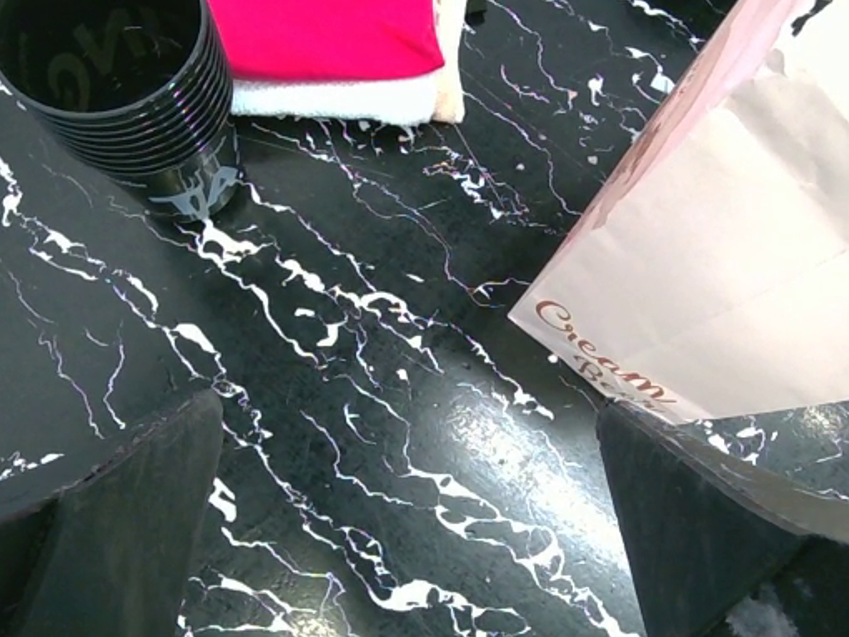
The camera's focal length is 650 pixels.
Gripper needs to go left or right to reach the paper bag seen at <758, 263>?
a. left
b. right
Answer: b.
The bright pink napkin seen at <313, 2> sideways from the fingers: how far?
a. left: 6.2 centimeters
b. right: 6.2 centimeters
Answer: a.
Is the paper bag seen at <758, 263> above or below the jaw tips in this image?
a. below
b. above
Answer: b.
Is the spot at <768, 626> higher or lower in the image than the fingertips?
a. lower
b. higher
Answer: a.
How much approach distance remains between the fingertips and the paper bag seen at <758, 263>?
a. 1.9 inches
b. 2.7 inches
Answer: b.
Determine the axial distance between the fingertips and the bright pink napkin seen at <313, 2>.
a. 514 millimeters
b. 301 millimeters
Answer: b.
